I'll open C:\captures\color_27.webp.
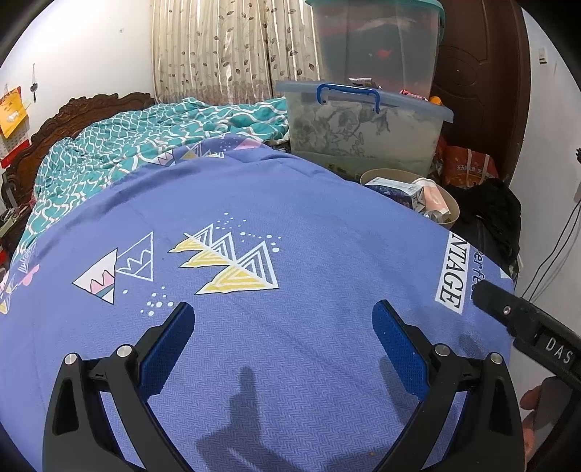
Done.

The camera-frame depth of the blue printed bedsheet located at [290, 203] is thirty-one centimetres.
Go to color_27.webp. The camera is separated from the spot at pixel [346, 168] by fifty-five centimetres.
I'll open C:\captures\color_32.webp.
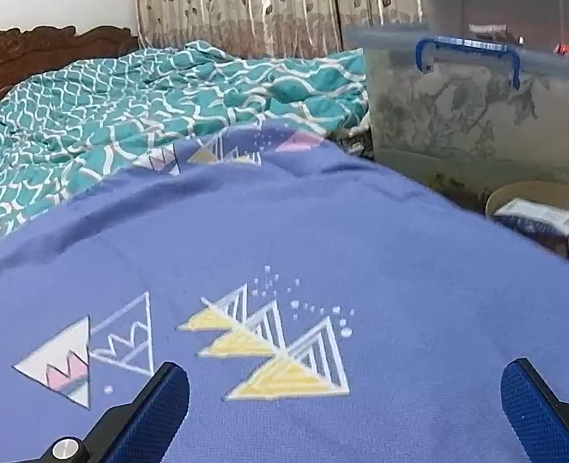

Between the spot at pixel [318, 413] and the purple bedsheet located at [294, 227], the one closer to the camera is the spot at pixel [318, 413].
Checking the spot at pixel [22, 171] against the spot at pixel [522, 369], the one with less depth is the spot at pixel [522, 369].
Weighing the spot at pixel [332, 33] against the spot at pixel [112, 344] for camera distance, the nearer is the spot at pixel [112, 344].
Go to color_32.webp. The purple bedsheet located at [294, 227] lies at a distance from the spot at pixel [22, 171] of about ninety-four centimetres.
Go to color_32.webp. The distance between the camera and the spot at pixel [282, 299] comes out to thirty-one centimetres.
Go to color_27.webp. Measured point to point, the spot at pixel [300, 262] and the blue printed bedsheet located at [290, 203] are twelve centimetres apart.
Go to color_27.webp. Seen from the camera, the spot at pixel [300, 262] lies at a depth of twenty-three centimetres.
